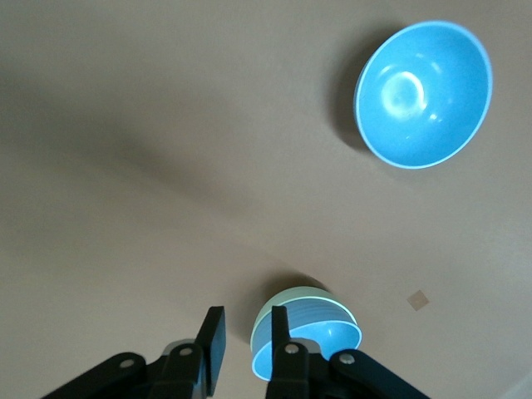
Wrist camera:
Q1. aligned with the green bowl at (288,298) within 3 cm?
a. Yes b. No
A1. b. No

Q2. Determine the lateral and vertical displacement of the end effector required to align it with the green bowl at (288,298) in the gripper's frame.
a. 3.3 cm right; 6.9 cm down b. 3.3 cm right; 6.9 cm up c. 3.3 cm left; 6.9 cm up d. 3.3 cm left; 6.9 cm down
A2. a. 3.3 cm right; 6.9 cm down

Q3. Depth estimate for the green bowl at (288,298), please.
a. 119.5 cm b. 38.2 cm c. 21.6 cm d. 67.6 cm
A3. b. 38.2 cm

